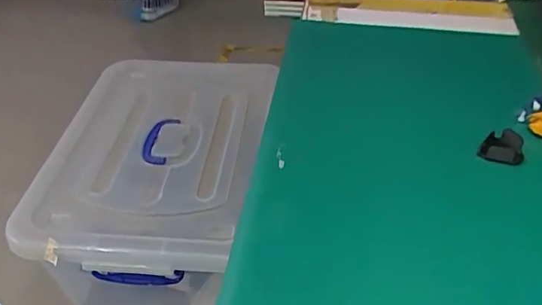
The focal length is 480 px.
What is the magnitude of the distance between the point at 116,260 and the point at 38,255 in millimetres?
151

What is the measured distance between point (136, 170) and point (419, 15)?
617 millimetres

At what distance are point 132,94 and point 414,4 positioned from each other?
2.208 feet

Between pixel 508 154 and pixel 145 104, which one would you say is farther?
pixel 145 104

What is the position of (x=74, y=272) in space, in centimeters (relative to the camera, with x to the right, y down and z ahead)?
(-42.7, 26.0, 104.0)

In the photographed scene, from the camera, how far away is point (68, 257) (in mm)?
825

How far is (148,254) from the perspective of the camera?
0.82m

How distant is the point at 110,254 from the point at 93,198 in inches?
5.61

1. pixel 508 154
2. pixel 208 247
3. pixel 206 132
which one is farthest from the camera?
pixel 206 132

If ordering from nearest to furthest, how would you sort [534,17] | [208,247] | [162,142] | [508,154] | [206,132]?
[508,154], [534,17], [208,247], [162,142], [206,132]

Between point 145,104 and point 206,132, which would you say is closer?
point 145,104

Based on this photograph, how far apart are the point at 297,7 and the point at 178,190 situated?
16.10 inches

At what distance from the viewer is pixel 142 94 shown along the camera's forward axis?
3.773ft

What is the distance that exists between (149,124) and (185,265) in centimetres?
39.7

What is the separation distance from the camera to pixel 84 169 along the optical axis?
3.095ft

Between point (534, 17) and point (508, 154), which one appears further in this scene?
point (534, 17)

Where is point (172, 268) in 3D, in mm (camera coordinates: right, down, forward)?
(-167, 197, 815)

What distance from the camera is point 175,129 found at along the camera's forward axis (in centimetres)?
106.9

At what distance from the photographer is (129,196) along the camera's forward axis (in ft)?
3.11

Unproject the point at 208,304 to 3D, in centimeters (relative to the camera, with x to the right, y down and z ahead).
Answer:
(-12.8, 30.7, 96.5)

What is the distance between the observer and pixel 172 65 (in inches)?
49.23

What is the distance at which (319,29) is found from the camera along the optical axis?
0.67 metres

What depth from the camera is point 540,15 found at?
725 mm
